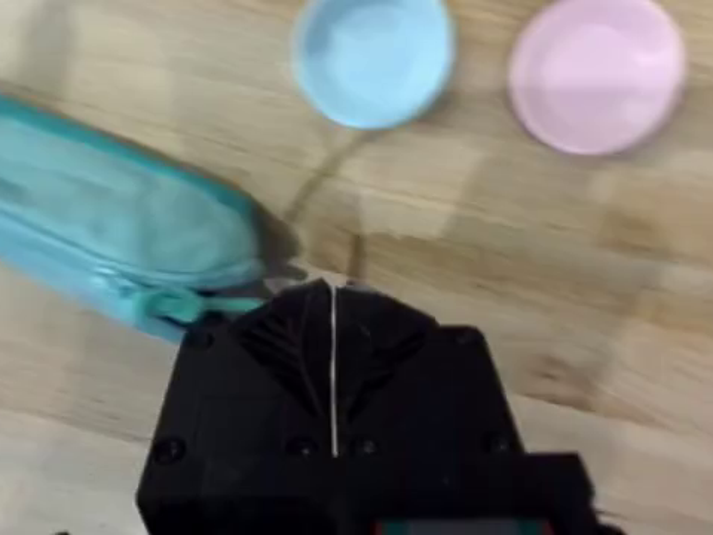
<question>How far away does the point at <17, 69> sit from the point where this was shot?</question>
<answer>30.4 centimeters</answer>
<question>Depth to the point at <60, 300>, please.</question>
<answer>32.5 centimeters</answer>
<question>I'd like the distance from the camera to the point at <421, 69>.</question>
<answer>27.6 centimeters</answer>
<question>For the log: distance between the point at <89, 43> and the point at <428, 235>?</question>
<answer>22.0 centimeters</answer>
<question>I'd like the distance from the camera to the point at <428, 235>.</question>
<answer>30.1 centimeters</answer>
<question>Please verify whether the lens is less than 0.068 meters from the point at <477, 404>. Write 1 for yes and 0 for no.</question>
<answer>0</answer>
